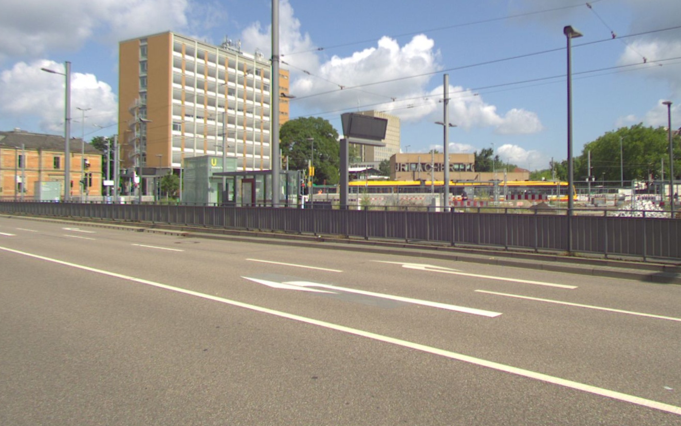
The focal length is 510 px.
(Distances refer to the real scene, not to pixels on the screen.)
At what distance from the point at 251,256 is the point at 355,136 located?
16.1ft

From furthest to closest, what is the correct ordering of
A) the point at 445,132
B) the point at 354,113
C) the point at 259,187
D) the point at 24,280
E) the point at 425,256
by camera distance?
1. the point at 259,187
2. the point at 445,132
3. the point at 354,113
4. the point at 425,256
5. the point at 24,280

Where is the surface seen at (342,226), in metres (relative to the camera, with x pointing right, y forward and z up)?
(0.09, 14.84, -0.36)

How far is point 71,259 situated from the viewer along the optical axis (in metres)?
11.8

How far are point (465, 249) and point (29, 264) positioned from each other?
29.8 ft

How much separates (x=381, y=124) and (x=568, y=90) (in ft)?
21.8

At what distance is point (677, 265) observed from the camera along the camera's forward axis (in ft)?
28.1

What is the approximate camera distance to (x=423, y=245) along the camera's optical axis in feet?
41.3

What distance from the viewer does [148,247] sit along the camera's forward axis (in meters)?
14.7

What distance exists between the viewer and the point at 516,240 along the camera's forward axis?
10933 millimetres

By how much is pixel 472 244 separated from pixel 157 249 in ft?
27.0

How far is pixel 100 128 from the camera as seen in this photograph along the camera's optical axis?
108 ft

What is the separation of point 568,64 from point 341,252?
6833 millimetres

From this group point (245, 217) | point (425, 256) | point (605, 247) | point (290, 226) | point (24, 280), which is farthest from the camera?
point (245, 217)

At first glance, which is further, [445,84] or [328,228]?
[445,84]

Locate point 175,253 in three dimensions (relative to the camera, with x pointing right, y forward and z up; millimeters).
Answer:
(-3902, 12799, -930)

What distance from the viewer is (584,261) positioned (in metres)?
9.76

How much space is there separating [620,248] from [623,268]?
0.61m

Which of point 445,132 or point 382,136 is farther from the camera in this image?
point 445,132

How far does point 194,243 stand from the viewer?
54.9ft

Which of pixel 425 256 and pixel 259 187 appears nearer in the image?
pixel 425 256

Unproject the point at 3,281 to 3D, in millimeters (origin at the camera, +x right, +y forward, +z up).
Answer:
(-5353, 8867, -1038)

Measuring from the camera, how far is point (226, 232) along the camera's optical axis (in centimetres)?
1885
